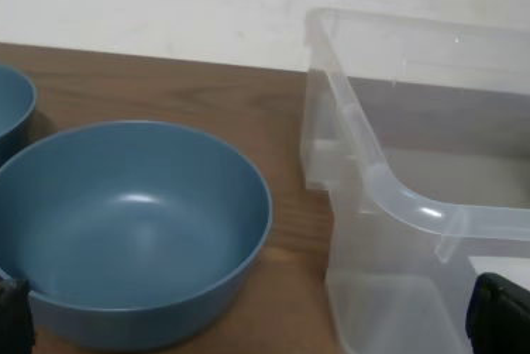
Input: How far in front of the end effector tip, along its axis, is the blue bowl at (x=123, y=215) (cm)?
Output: 21.3cm
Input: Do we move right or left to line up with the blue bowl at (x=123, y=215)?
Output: left
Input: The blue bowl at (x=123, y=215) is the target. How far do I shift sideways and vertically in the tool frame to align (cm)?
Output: 8.9cm left, then 13.0cm down
